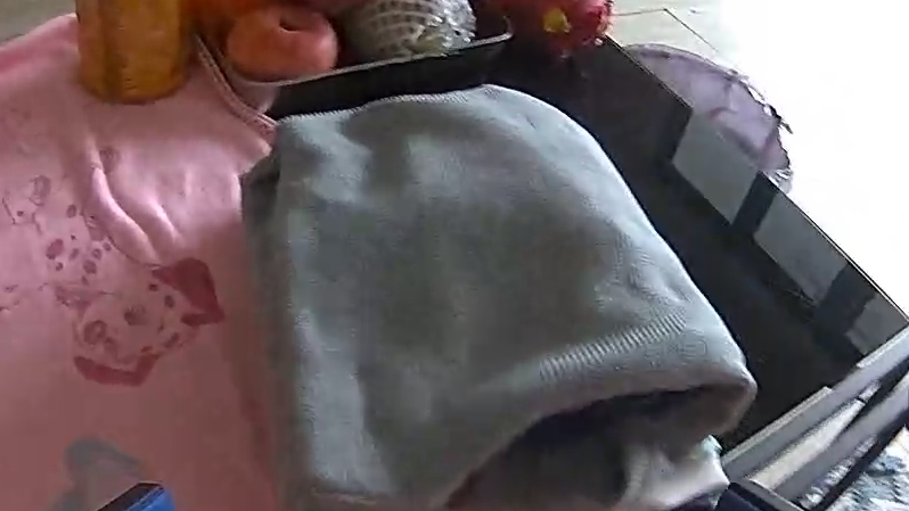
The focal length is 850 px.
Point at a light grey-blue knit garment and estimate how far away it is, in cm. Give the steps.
Pixel: (490, 338)
Endpoints: (264, 344), (693, 285)
Size in pixels = √((693 - 264)² + (344 - 285)²) = 433 px
Physical size ≈ 20.7 cm
Distance from the camera = focal length · physical size / size in pixels = 850 · 20.7 / 433 = 40.6 cm
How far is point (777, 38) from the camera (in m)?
1.77
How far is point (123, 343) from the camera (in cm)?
44.3
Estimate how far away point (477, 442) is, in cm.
35.3
